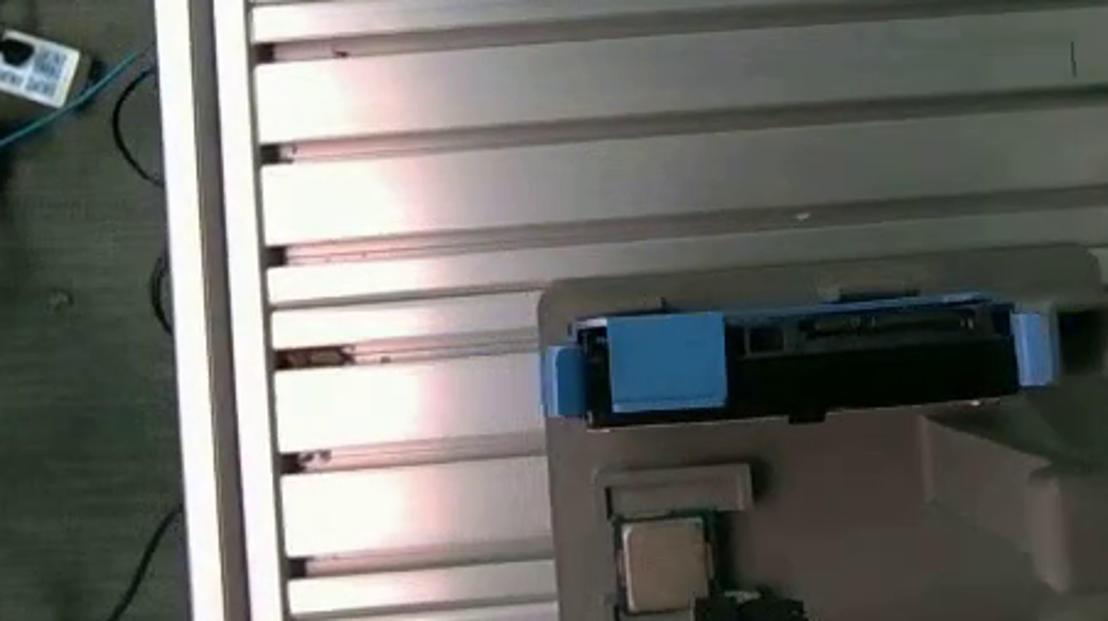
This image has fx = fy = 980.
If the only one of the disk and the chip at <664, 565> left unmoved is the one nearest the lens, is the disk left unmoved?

Yes.

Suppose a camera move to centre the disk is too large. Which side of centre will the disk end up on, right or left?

Left.

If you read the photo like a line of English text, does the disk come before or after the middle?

After.

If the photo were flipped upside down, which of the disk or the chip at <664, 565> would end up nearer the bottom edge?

The disk.

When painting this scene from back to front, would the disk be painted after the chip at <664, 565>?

Yes.

